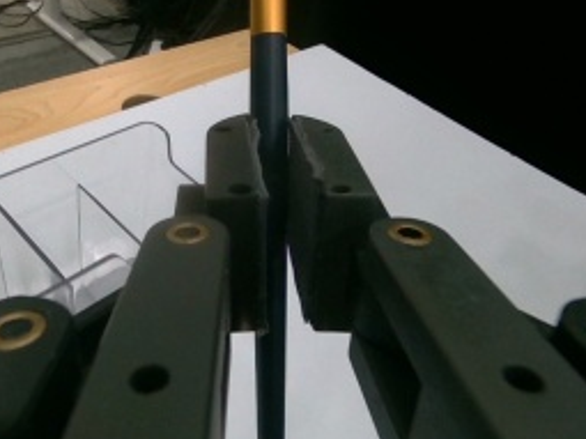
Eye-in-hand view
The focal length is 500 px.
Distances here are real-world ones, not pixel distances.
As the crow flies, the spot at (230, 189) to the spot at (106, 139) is 16.1 cm.
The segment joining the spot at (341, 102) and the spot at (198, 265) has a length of 46.7 cm.
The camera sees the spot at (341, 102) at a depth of 51.5 cm.
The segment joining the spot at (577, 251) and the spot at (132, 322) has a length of 44.9 cm.
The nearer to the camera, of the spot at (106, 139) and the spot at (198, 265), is the spot at (198, 265).
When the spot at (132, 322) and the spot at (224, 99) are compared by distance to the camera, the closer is the spot at (132, 322).
